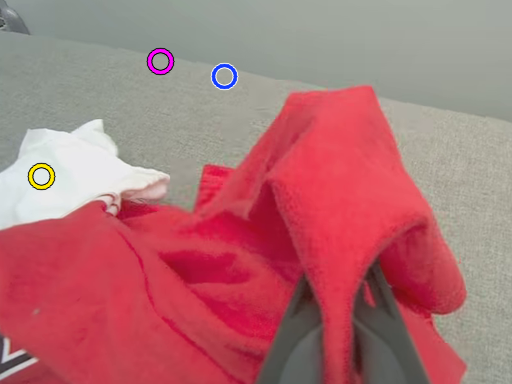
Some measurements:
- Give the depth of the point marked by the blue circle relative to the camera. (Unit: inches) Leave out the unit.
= 17
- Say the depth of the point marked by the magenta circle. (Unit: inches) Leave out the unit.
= 19
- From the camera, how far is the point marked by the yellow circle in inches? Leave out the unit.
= 11
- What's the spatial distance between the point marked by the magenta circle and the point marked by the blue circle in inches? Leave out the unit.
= 3
